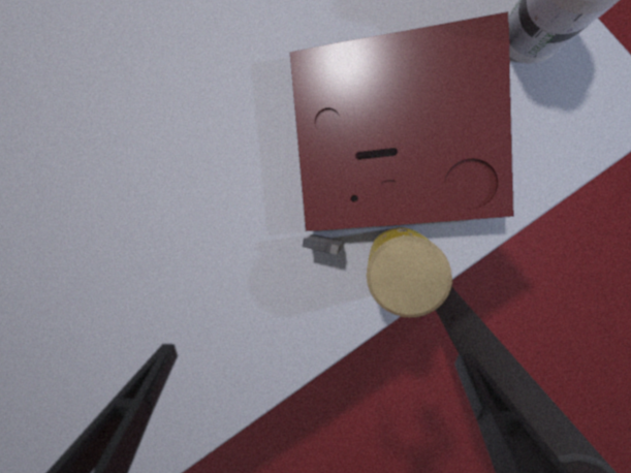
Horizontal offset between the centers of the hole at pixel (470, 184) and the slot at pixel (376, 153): 10 cm
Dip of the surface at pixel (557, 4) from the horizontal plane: 90 deg
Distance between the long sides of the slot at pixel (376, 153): 1 cm
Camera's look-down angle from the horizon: 78 deg
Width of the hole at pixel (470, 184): 5 cm
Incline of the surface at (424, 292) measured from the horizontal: 0 deg
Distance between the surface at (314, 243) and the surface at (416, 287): 12 cm
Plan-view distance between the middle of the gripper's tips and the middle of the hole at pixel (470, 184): 13 cm
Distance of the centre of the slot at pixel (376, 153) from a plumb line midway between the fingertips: 11 cm
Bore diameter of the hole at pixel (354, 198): 1 cm
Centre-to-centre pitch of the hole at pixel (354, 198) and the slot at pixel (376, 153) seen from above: 5 cm
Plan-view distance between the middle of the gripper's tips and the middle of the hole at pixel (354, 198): 6 cm
